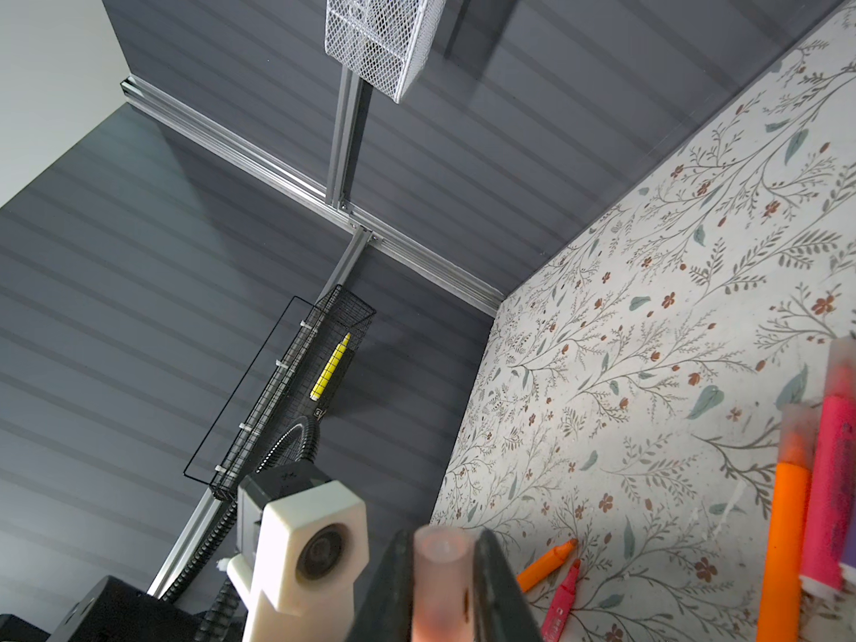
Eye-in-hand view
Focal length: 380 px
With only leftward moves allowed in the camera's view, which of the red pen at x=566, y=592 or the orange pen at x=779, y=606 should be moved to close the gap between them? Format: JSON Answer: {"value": "the orange pen"}
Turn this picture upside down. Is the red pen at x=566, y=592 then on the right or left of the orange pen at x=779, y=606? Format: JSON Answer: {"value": "right"}
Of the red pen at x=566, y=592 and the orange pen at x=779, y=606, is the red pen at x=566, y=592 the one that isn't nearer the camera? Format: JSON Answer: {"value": "yes"}
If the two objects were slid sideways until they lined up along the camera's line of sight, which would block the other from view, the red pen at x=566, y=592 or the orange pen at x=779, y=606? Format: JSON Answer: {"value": "the orange pen"}
